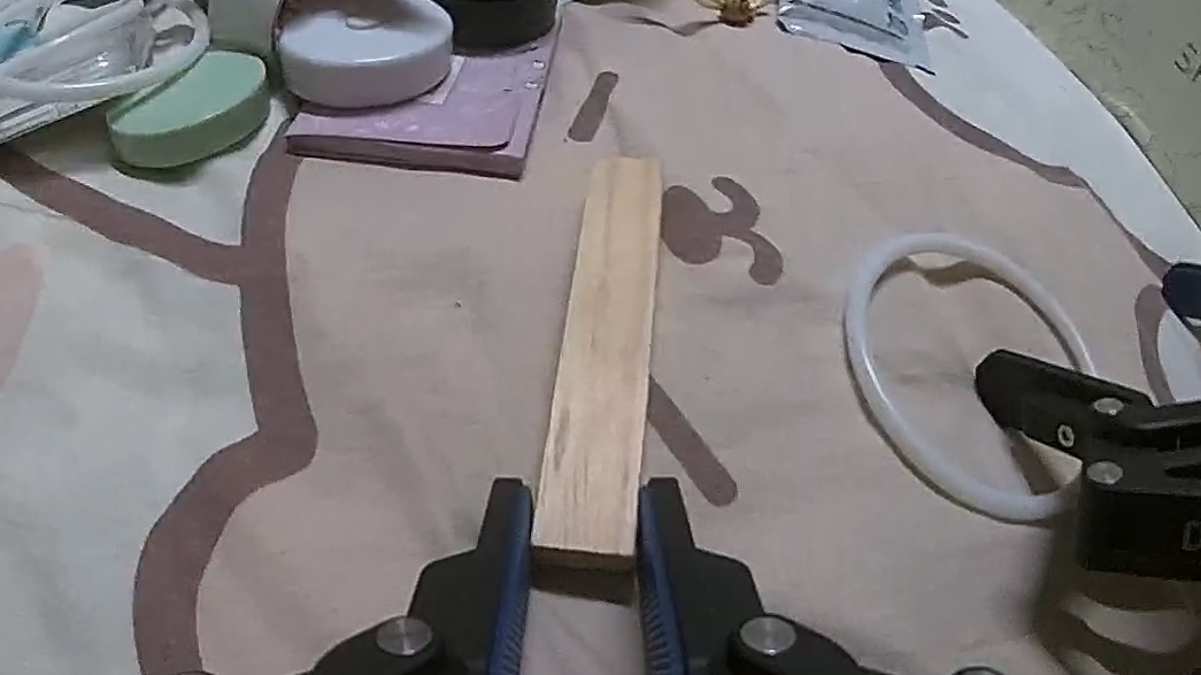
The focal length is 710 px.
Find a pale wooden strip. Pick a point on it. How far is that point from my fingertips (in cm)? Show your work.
Where the fingertips would meet: pixel (578, 507), depth ≈ 13.1 cm
Pale wooden strip: pixel (605, 345), depth ≈ 13.6 cm
Forward = object depth - fingertip depth = 13.6 - 13.1 = 0.5 cm
Right of the fingertips ≈ 0.5 cm
Down from the fingertips ≈ -3.0 cm
Total distance = √(forward² + right² + down²) = √(0.5² + 0.5² + (-3.0)²) = 3.1 cm
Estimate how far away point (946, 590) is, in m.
0.116
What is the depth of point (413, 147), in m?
0.172
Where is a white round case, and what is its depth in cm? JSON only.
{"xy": [362, 51], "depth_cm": 17.4}
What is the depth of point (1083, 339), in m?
0.161
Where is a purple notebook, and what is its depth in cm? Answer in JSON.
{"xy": [423, 115], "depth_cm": 18.1}
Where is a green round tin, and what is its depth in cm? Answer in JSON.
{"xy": [190, 124], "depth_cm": 15.6}
